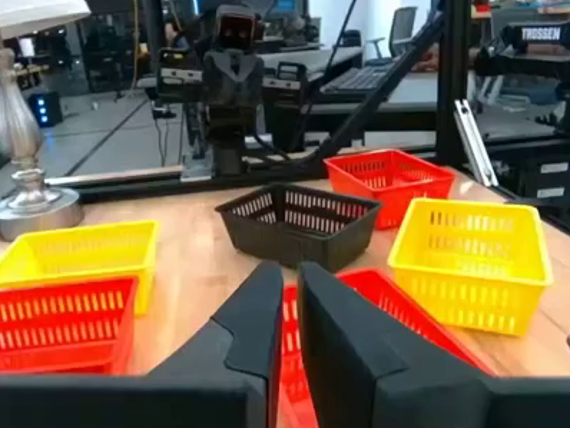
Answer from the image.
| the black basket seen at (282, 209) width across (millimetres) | 164 |
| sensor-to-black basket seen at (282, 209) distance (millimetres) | 586 |
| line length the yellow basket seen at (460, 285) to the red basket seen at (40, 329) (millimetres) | 337 |
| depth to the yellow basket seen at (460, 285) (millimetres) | 347 |
